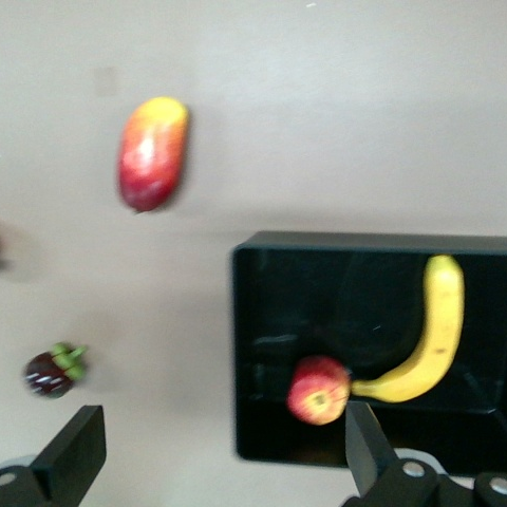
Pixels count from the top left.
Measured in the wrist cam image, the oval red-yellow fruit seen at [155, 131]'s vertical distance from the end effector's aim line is 16.5 cm up.
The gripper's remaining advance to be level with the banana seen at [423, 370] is 27.7 cm.
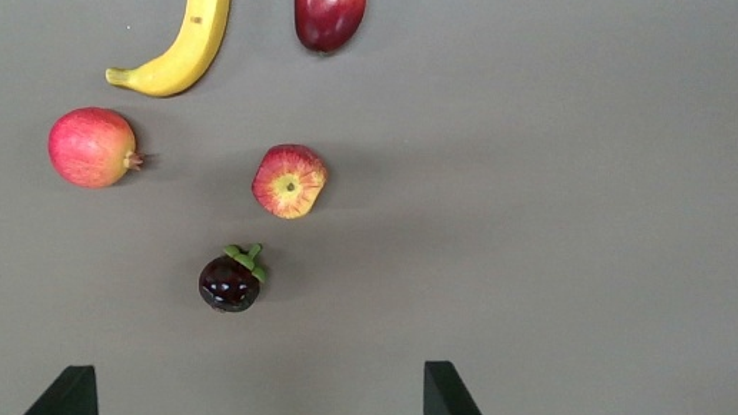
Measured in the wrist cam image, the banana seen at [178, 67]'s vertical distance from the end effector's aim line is 12.2 cm up.
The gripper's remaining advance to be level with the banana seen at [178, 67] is 35.7 cm.
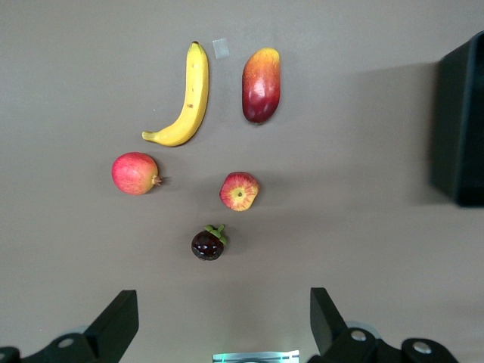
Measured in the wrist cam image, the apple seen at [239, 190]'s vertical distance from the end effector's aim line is 2.2 cm up.
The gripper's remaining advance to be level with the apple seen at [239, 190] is 34.4 cm.
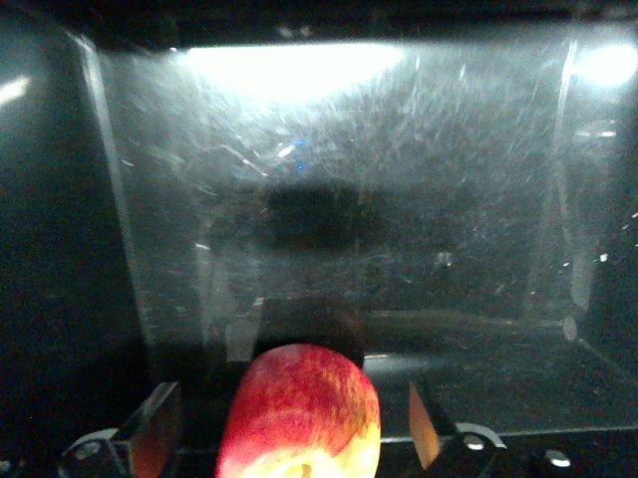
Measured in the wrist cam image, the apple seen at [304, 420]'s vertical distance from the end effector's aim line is 0.3 cm down.
